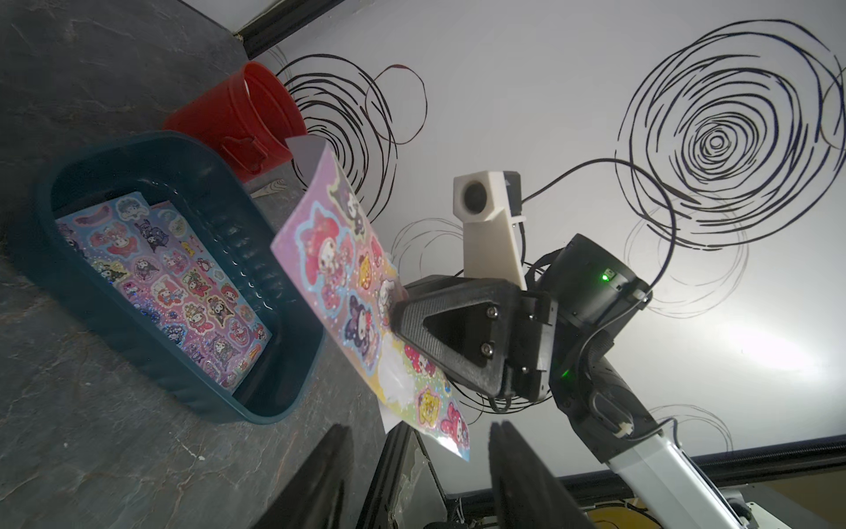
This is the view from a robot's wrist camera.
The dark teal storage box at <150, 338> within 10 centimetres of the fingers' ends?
nope
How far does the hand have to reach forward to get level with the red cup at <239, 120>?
26.4 centimetres
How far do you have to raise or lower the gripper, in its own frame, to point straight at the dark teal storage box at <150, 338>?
4.2 centimetres down
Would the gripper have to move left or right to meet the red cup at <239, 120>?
left
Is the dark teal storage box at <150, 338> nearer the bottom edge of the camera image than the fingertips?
nope
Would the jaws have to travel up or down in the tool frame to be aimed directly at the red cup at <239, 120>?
up
